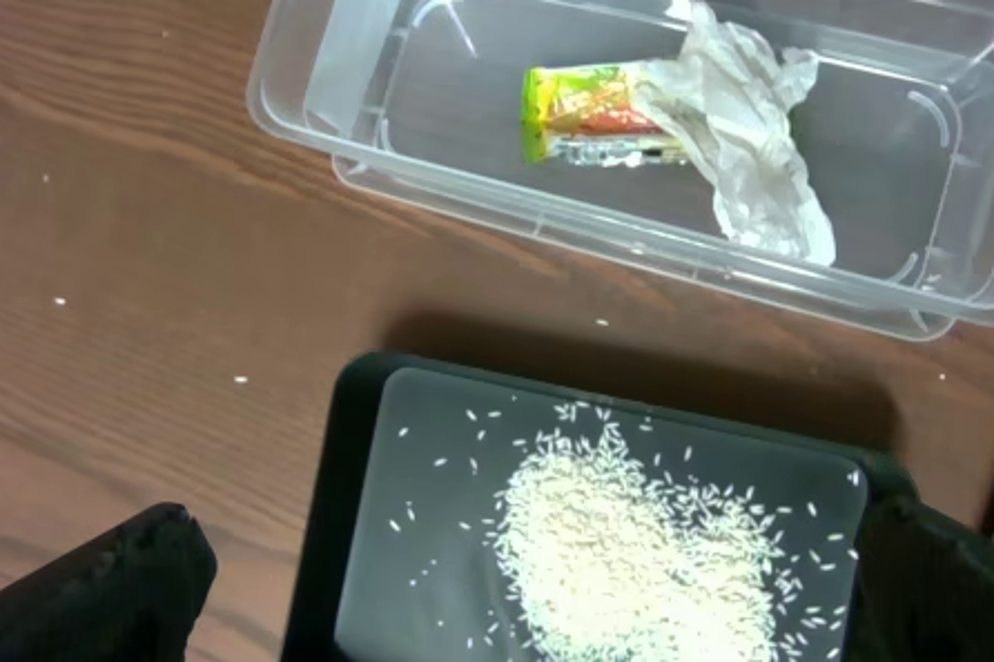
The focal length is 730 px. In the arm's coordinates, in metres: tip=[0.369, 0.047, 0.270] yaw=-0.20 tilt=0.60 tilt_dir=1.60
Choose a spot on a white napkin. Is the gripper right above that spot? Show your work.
White napkin: at (720, 94)
Where the gripper would land: (607, 417)
Error right in the picture ~ 0.053 m
Error up in the picture ~ 0.144 m
Picture right, in the arm's axes = (cos(yaw), sin(yaw)) = (cos(-0.20), sin(-0.20)) = (0.980, -0.199)
Picture up, in the arm's axes = (-sin(yaw), cos(yaw)) = (0.199, 0.980)
Move = error right * picture right + error up * picture up = 0.053 * (0.980, -0.199) + 0.144 * (0.199, 0.980) = (0.081, 0.131) m
Target = tip + move = (0.369, 0.047) + (0.081, 0.131) = (0.450, 0.178) m
Distance to move = sqrt(0.081**2 + 0.131**2) = 0.154 m
Lined up (within 0.02 m)? 0.154 >= 0.02, so no
